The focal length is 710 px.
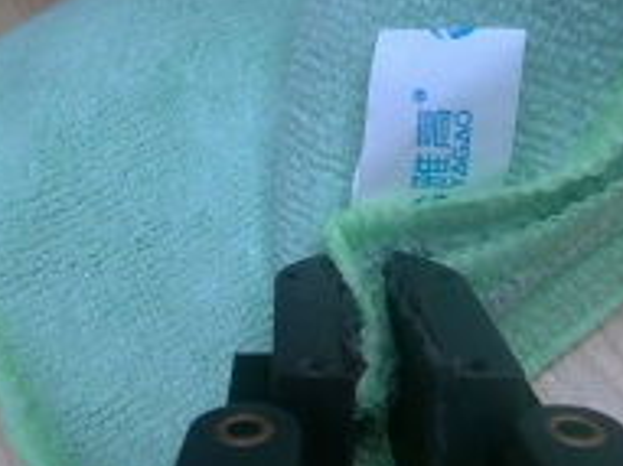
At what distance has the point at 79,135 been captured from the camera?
14.3 centimetres

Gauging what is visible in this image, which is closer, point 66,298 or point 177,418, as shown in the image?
point 177,418

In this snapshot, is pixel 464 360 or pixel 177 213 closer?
pixel 464 360

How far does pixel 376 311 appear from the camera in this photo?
92 millimetres

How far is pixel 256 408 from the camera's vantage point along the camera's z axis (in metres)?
0.070

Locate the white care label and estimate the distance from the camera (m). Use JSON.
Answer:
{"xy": [438, 109], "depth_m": 0.095}

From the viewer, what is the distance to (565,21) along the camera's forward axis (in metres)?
0.093

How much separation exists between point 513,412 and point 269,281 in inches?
2.05

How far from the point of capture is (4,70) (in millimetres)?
166

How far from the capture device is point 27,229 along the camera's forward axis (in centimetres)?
13.1

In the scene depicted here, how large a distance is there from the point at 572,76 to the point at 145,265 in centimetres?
7.3

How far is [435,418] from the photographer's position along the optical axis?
0.071m

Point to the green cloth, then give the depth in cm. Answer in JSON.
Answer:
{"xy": [102, 164], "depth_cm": 13.7}

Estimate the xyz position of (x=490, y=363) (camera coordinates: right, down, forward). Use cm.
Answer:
(1.8, 1.3, 7.2)

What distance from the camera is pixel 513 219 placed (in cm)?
9.4

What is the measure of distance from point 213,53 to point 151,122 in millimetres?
20

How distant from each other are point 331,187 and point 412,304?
2.6cm

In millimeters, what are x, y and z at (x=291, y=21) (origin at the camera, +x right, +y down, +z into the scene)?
(-4, -42, 145)

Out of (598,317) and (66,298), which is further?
(66,298)
